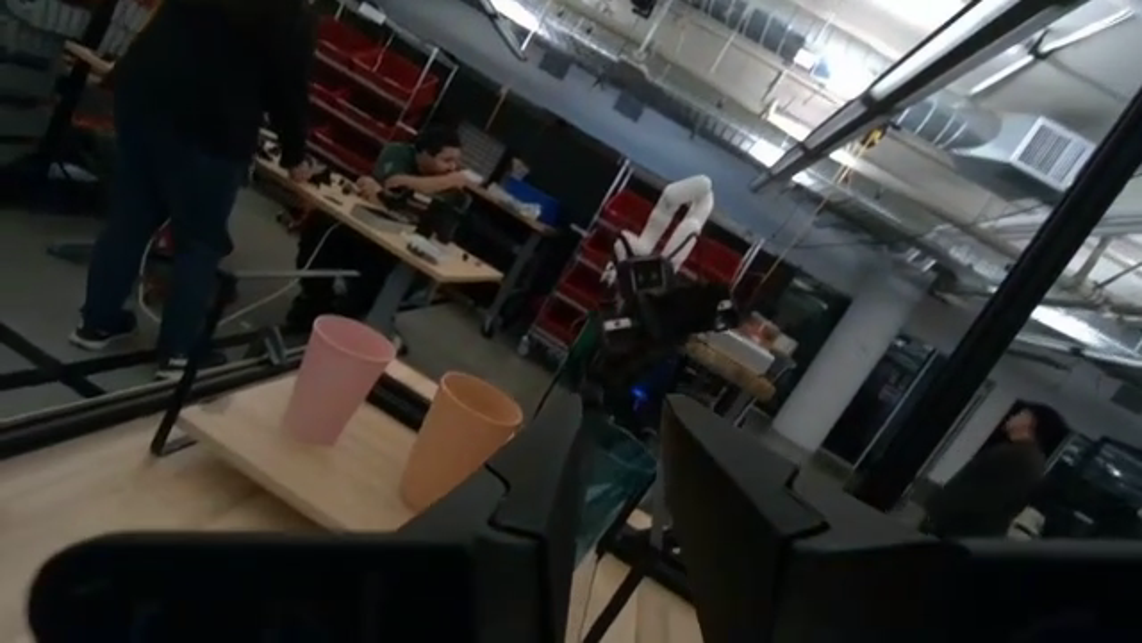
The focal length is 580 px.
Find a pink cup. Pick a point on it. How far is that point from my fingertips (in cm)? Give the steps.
Where the fingertips would meet: at (628, 428), depth: about 11.0 cm
Pink cup: at (334, 356), depth: about 53.0 cm
Forward = object depth - fingertip depth = 53.0 - 11.0 = 42.0 cm
Right of the fingertips: about -23.1 cm
Down from the fingertips: about 0.7 cm
Distance = sqrt(forward^2 + right^2 + down^2) = sqrt(42.0^2 + (-23.1)^2 + 0.7^2) = 47.9 cm
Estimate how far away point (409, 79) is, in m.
4.743
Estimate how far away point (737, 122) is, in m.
4.529
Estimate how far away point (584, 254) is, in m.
4.666
